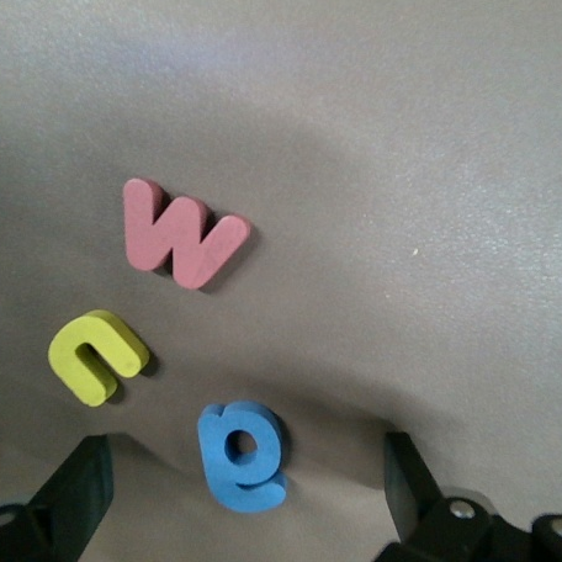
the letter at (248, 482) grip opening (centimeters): 2.4
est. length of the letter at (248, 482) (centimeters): 3.4
